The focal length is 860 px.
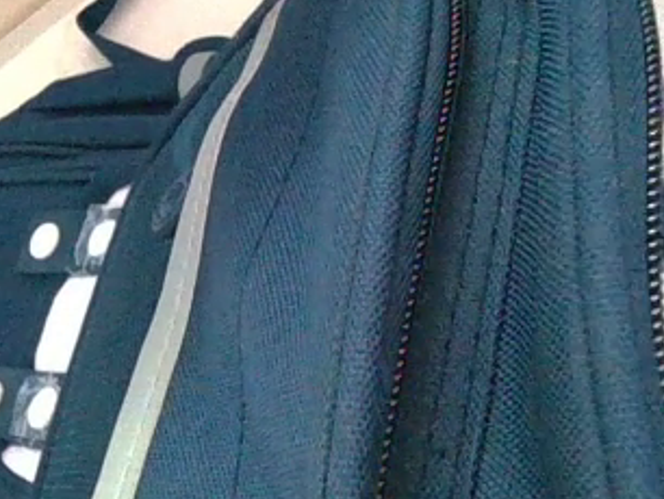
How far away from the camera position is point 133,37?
488mm

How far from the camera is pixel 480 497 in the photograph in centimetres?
10.2

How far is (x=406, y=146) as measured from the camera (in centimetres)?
11.0

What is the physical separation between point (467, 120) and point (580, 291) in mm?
29

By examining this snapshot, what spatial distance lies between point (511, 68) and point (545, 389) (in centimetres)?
4.5

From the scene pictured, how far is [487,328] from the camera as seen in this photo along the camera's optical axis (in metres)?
0.11

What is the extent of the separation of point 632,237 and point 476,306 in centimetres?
2.1

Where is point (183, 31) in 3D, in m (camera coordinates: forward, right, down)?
(0.481, -0.083, -0.121)

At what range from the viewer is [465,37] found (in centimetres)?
11.9

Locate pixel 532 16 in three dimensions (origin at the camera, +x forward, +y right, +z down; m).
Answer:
(0.122, 0.028, -0.033)

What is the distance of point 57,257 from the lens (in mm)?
309

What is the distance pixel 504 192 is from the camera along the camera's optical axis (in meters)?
0.11

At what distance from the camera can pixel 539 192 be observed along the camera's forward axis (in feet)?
0.36

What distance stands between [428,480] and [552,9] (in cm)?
6.6

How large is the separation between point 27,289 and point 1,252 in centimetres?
2.5

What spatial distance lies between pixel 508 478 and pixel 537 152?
0.139ft

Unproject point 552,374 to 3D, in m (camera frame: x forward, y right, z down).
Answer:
(0.102, 0.027, 0.015)

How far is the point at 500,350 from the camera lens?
108 millimetres
